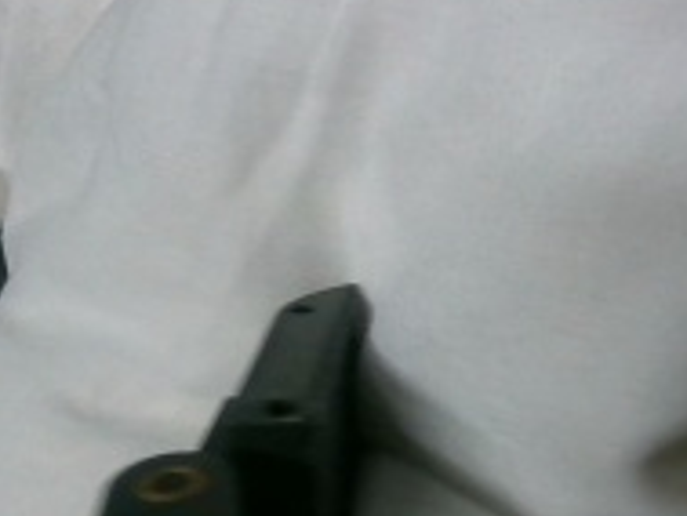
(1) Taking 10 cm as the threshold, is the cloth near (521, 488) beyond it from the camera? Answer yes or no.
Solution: No.
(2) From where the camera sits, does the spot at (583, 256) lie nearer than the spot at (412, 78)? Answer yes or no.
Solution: Yes.
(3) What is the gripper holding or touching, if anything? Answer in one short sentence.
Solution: The gripper's finger appears to be against the fabric, but I can't tell whether it is gripping it.
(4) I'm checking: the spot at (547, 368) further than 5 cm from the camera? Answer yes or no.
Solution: Yes.
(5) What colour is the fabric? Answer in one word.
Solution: White
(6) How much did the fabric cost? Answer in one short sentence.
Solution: I can't tell its price from the photo.
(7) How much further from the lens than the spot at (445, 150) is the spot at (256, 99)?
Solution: 3.1 cm behind.
